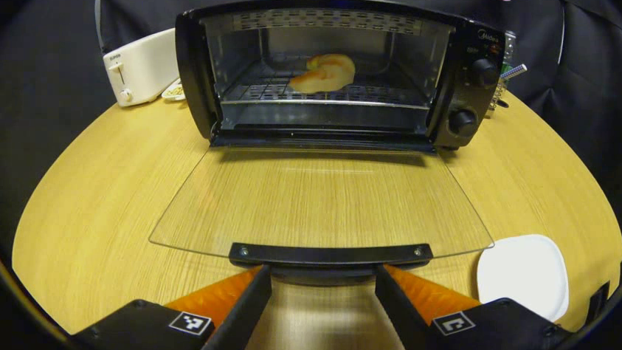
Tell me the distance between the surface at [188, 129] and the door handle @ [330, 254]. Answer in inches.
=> It's about 11.8 inches.
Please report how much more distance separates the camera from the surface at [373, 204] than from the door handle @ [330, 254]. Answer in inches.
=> I'd say 2.7 inches.
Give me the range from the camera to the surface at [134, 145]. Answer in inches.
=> About 12.0 inches from the camera.
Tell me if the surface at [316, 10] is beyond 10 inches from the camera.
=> nope
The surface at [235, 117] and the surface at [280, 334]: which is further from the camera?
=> I think the surface at [235, 117].
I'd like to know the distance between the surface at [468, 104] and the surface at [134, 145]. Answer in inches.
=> I get 18.5 inches.
